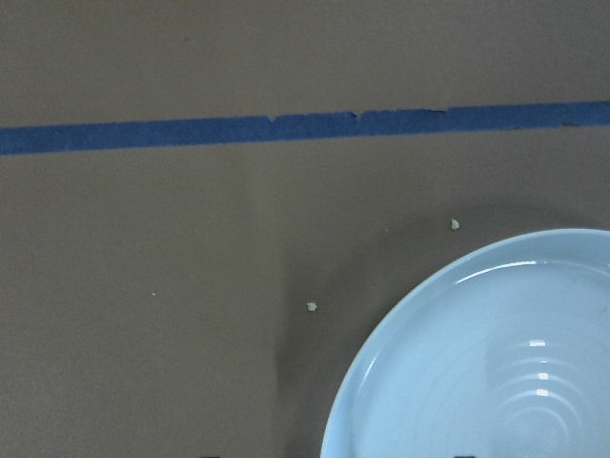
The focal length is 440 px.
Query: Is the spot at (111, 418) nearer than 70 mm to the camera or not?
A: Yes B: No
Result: B: No
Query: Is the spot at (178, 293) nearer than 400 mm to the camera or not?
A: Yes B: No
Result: A: Yes
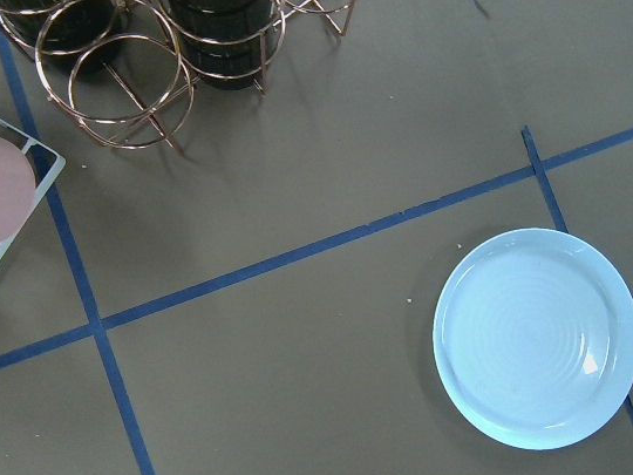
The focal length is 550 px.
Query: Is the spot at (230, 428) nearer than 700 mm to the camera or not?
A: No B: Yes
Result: B: Yes
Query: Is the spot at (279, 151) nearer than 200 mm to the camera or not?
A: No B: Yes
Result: A: No
